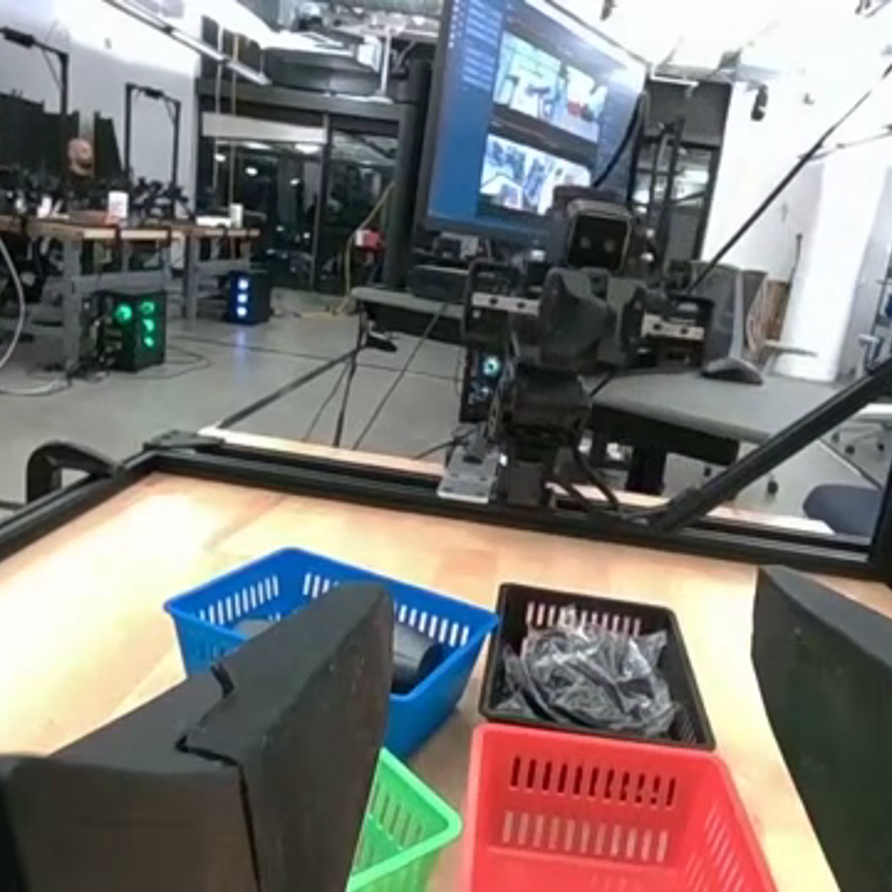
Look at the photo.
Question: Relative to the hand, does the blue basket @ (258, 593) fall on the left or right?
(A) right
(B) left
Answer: (B) left

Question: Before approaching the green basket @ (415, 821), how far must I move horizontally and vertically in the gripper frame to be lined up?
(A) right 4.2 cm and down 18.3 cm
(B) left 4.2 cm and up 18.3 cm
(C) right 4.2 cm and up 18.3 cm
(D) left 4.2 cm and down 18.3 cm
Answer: (D) left 4.2 cm and down 18.3 cm

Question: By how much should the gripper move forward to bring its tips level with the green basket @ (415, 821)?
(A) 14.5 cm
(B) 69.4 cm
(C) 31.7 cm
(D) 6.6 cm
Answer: (A) 14.5 cm

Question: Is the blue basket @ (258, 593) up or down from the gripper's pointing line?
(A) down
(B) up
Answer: (A) down

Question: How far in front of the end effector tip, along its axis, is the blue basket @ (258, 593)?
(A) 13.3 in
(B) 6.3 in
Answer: (A) 13.3 in

